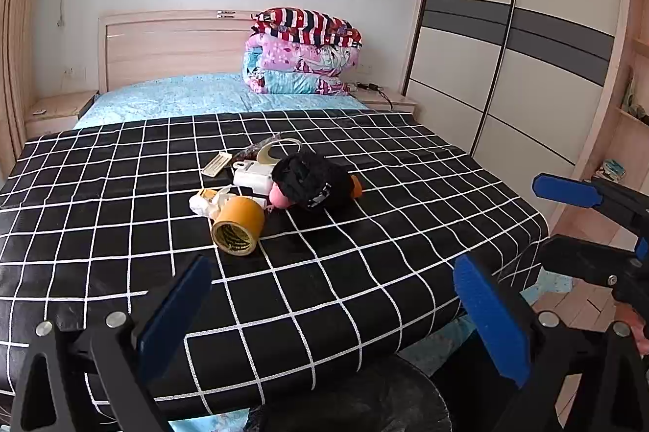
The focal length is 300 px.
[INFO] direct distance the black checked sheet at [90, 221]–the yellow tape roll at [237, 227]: 7.6 in
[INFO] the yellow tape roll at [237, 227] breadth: 1.7 in
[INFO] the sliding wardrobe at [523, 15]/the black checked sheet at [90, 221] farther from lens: the sliding wardrobe
